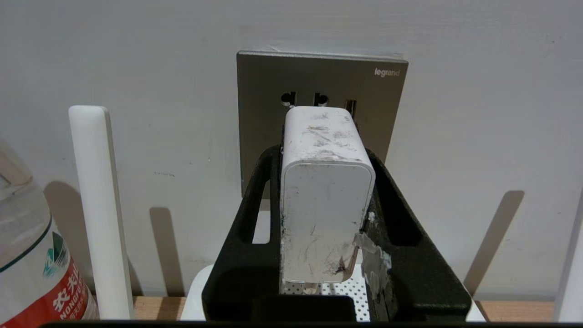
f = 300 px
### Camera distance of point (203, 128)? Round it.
17 centimeters.

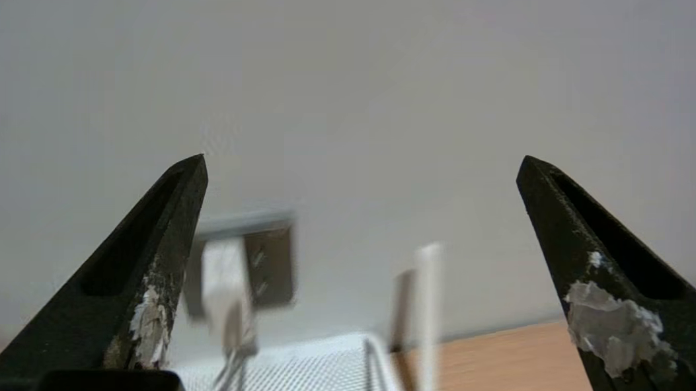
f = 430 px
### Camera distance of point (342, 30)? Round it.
27 centimeters.

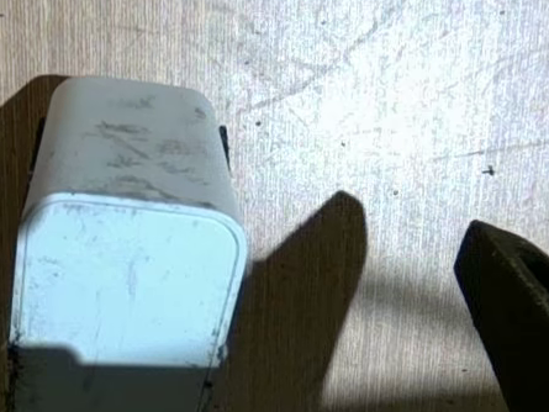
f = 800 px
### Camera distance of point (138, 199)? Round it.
10 centimeters.

